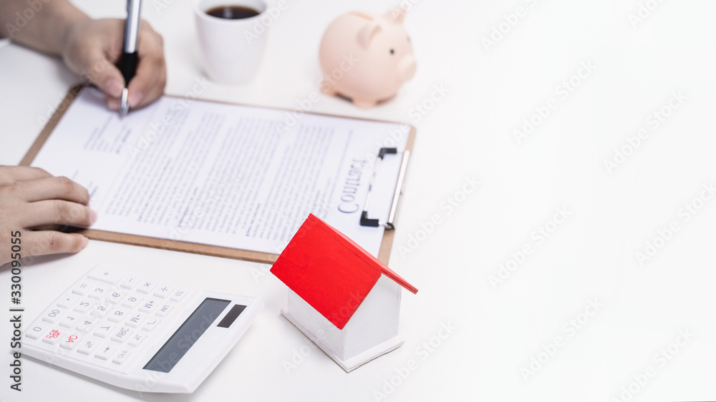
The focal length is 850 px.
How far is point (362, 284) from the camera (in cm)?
50.5
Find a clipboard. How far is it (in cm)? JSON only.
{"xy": [203, 247], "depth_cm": 60.2}
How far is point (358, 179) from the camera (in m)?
0.655
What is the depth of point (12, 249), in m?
0.574
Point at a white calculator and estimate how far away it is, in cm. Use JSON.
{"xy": [138, 331], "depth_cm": 52.9}
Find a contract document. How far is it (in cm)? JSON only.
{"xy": [223, 170], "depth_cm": 66.4}
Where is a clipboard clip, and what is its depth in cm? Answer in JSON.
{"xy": [395, 194], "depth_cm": 63.6}
